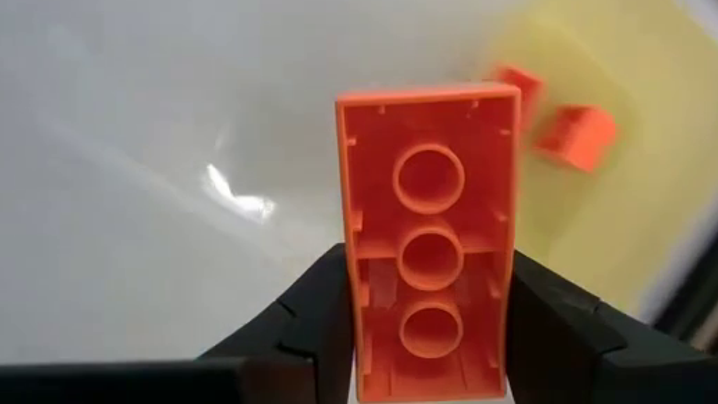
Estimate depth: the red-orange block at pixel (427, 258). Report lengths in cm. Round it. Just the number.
8
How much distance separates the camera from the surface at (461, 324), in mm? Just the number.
83
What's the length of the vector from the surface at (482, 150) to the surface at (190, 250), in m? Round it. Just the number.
0.22
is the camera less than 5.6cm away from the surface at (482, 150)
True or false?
False
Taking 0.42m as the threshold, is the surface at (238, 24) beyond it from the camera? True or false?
False
